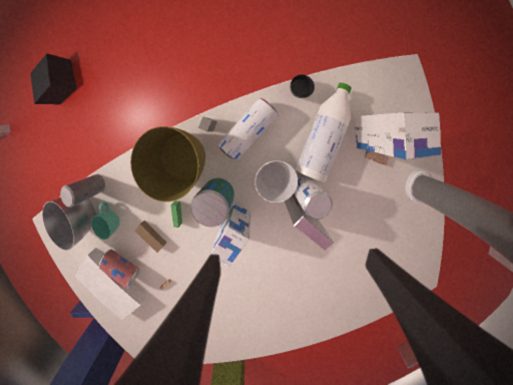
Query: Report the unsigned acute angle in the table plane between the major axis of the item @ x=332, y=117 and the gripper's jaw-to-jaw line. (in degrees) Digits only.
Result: 69
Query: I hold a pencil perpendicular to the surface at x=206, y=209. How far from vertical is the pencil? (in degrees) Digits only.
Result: 0
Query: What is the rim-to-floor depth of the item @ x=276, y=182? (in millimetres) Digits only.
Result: 63
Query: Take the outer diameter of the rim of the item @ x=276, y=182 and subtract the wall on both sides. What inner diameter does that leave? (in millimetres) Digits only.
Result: 82
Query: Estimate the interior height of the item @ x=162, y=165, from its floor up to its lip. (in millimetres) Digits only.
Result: 115
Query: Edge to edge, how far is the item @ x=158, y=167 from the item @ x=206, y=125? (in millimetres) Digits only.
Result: 19
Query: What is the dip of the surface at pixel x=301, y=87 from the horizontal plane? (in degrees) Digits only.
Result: 1
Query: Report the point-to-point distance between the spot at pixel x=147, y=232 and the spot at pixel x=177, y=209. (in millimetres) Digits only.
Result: 113
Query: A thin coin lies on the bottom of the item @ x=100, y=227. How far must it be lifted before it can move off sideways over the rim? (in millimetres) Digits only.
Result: 55
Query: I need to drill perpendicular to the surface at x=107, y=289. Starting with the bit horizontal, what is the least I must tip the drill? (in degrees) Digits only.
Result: 90
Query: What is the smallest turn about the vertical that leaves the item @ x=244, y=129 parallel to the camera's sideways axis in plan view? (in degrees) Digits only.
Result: 48
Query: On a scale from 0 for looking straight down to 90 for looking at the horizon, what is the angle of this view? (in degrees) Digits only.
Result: 16
